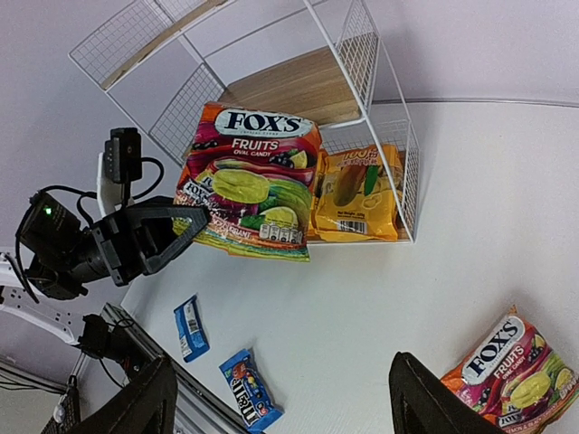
Q: Of the spot at pixel x=146, y=31 and the spot at pixel x=64, y=55, which one is farther from the camera?
A: spot at pixel x=146, y=31
Q: Would the spot at pixel x=261, y=40 be more than 20 inches from the camera in this shot?
A: yep
Q: Estimate the distance that separates the spot at pixel x=530, y=100 and the spot at pixel x=261, y=40. Answer in inches. Leave out the unit.
A: 25.4
Q: Length of the straight line joining the spot at pixel x=64, y=55 and the spot at pixel x=431, y=24, in inches? Leave out the unit.
A: 33.2
Q: If I'm looking through this camera, how far away is the spot at pixel x=530, y=100, in inches? Leave out the unit.
A: 17.9
Q: Where along the depth axis is the spot at pixel x=69, y=213, counting from the camera, in inches? Leave out the unit.
A: 11.2
Q: Give the depth of the spot at pixel x=431, y=24 relative to the camera. Answer in inches. Leave out the unit.
A: 18.4
Q: I want to know how far the spot at pixel x=450, y=63 is from the camera. Answer in inches. Leave out the unit.
A: 20.4
